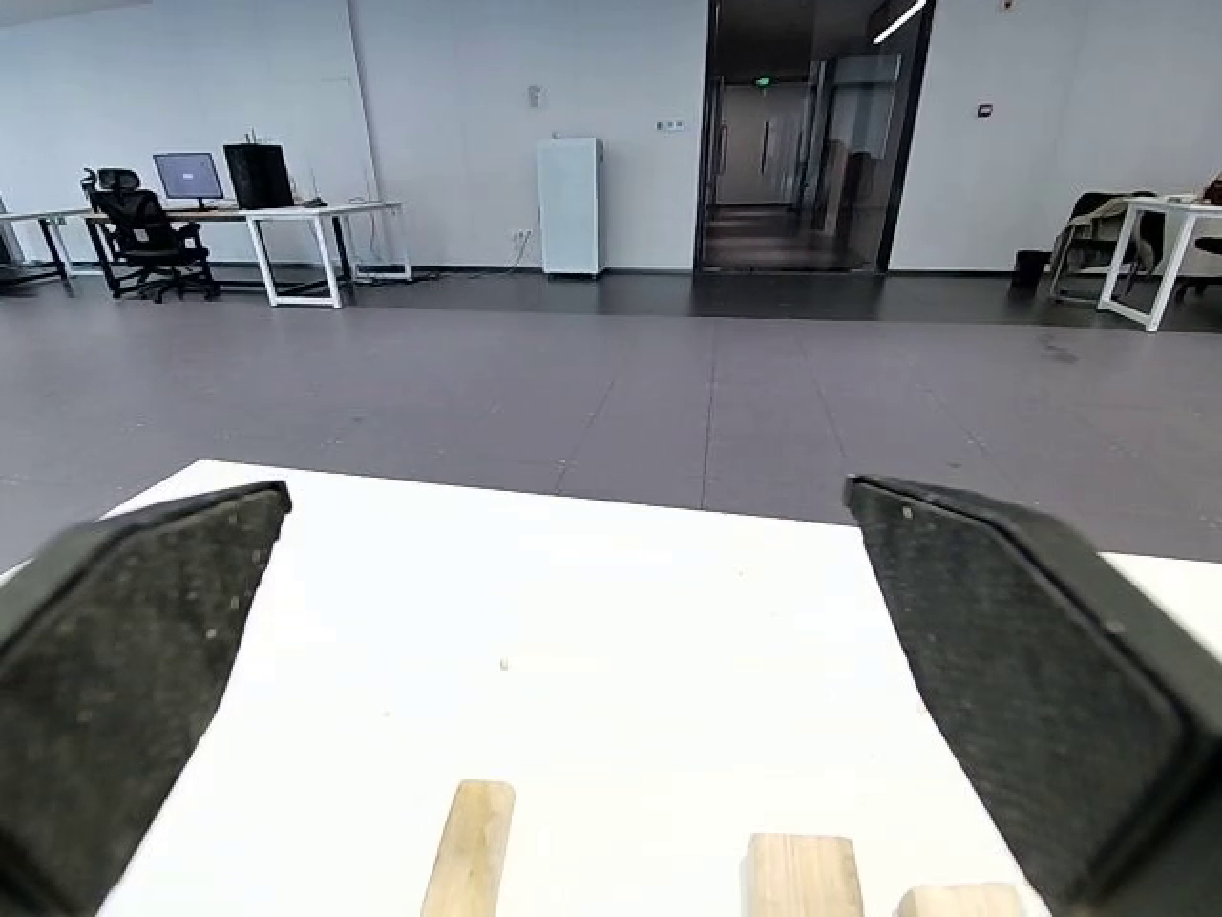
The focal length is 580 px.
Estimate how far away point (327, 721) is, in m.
0.291
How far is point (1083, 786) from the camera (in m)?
0.054
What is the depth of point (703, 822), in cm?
24.3
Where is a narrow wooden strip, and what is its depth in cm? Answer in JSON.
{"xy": [464, 883], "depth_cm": 21.2}
